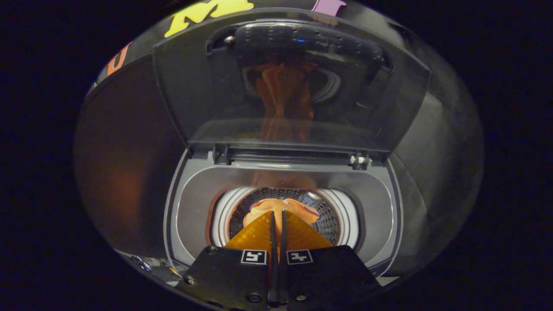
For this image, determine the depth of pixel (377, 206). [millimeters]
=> It's roughly 180 mm from the lens.
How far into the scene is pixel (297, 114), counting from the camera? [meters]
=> It's 0.161 m away.
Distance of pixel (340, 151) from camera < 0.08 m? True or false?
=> False.
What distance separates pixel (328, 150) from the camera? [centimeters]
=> Around 20.3 cm.
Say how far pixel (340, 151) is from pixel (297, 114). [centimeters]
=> Approximately 9.9 cm.
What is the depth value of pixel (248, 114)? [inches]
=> Close to 6.4 in.
